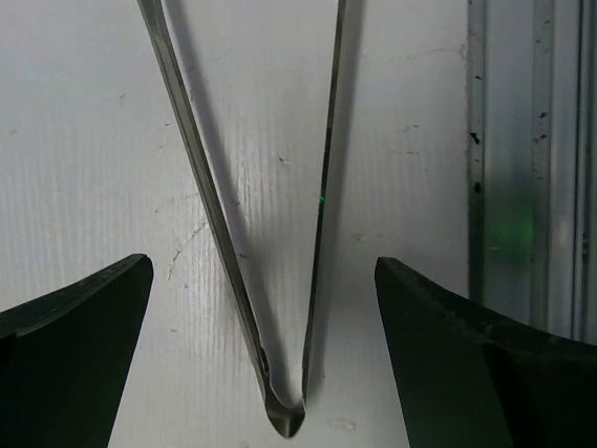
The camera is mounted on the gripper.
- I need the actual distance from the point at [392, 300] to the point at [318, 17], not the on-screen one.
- Around 13.3cm, point to point.
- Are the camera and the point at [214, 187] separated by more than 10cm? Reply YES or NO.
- YES.
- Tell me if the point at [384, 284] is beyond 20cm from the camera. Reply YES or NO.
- NO.
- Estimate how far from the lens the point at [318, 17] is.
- 18.8cm from the camera.
